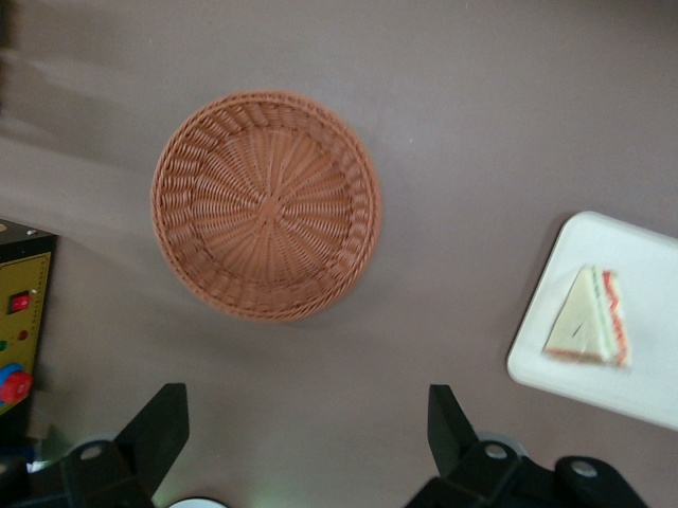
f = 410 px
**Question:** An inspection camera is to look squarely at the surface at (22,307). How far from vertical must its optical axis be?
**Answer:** Approx. 89°

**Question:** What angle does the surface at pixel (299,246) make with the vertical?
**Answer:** Approx. 89°

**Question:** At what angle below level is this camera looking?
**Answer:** Approx. 80°

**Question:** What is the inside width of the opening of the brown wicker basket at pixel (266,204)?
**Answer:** Approx. 0.272 m

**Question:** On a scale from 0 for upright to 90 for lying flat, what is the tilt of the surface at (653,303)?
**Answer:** Approx. 89°

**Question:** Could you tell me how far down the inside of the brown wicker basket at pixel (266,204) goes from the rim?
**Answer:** Approx. 0.043 m

